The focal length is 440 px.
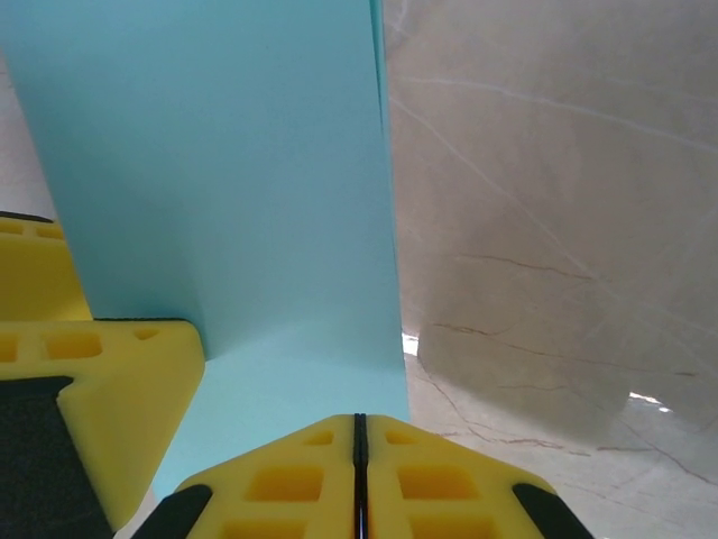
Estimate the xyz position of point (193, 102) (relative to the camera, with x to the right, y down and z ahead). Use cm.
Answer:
(-3.4, -3.5, 9.2)

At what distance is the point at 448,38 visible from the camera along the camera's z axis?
3.09 inches

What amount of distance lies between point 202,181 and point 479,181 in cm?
5.9

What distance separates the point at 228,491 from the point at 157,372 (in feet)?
0.13

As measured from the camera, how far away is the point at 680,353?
0.08 m

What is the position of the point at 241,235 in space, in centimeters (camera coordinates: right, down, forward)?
(-2.6, -0.8, 10.1)

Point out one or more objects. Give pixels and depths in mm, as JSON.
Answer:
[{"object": "sheet", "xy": [224, 168], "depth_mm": 96}]

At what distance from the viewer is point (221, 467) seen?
6.8 centimetres

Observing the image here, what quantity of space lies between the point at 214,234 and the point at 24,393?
0.155ft

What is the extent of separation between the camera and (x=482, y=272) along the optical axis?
8.9 cm

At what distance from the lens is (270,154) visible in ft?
0.31

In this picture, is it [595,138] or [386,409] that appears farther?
[386,409]

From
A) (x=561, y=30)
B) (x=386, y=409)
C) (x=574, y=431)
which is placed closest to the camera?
(x=561, y=30)

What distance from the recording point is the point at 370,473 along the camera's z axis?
65mm

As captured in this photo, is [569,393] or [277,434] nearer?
[569,393]

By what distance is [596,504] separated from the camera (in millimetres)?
93

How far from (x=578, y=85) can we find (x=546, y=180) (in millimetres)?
16

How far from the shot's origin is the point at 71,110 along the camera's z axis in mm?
94
